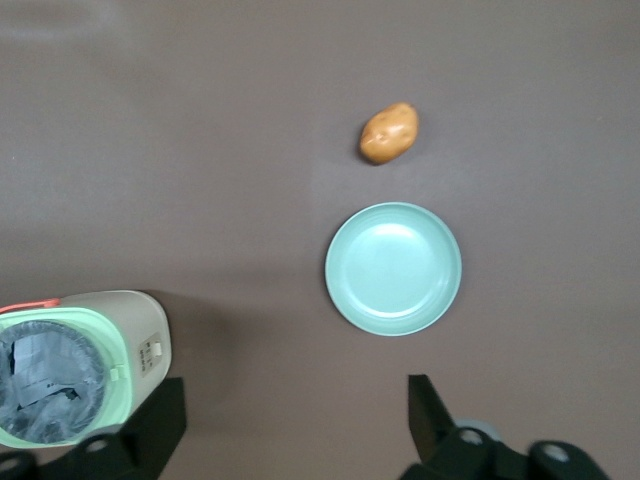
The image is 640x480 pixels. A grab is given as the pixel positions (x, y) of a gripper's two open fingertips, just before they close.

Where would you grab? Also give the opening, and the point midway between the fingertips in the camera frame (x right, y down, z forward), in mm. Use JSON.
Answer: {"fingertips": [[372, 110], [404, 160]], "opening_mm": 86, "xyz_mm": [93, -152, 556]}

